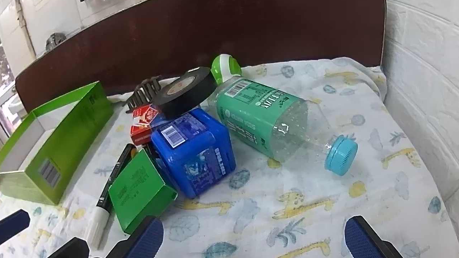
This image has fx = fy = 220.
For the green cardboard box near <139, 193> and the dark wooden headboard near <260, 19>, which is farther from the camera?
dark wooden headboard

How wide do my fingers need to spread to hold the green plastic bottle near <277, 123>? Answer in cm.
5.5

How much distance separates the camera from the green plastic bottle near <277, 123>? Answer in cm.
16.7

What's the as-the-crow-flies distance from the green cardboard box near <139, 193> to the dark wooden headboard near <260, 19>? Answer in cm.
25.9

